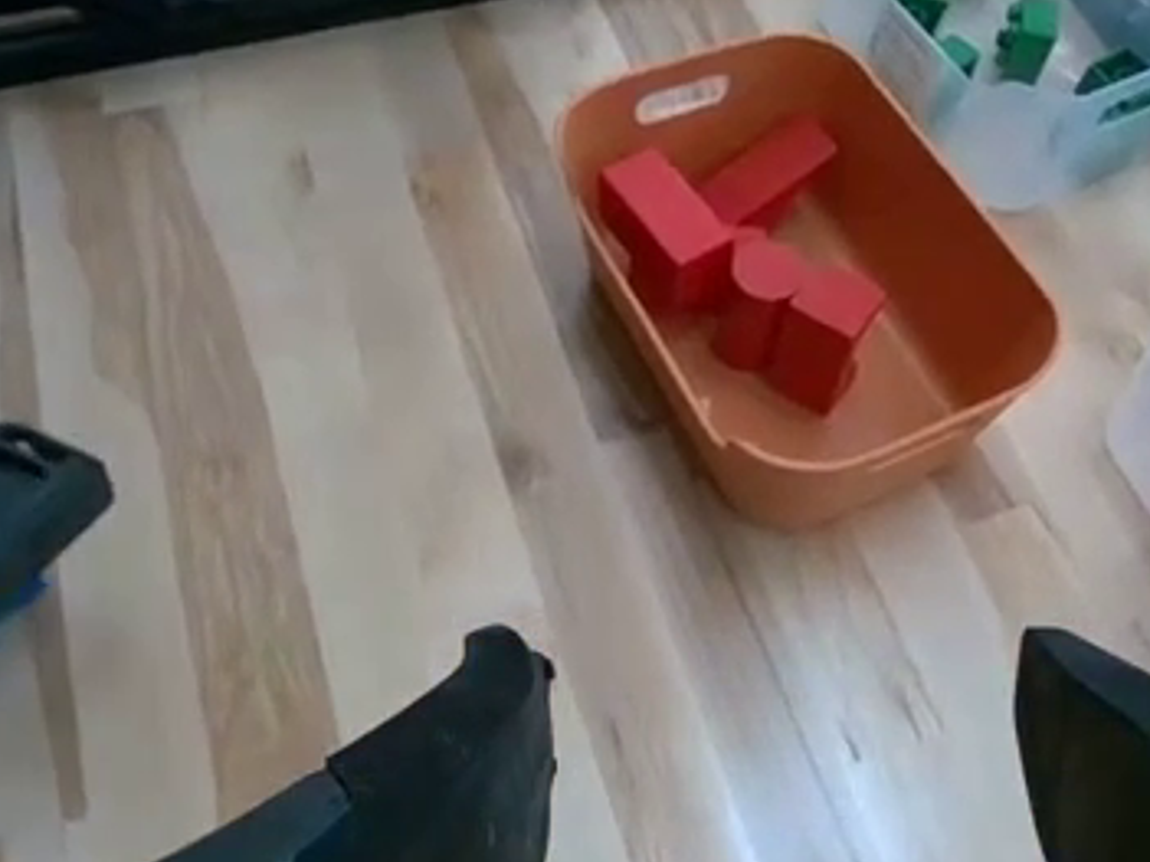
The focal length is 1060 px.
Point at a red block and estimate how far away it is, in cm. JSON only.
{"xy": [666, 227], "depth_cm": 44.9}
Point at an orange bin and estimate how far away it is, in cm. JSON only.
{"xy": [958, 349], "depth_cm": 47.0}
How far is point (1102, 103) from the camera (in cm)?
49.5
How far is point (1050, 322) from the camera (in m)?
0.417
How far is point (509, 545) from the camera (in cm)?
43.9
